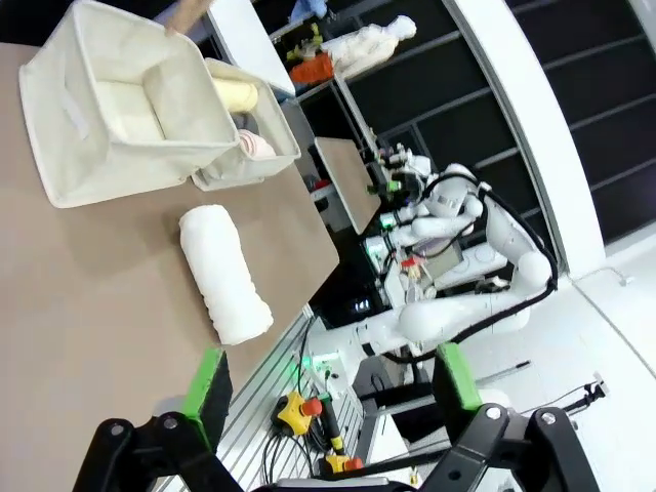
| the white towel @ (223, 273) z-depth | 506 millimetres. |
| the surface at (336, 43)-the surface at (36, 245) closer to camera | The surface at (36, 245). |
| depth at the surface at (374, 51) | 2649 millimetres. |
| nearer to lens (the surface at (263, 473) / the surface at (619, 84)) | The surface at (263, 473). |
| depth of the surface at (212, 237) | 505 millimetres. |
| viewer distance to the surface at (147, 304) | 429 millimetres. |
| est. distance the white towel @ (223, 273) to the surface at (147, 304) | 119 millimetres. |
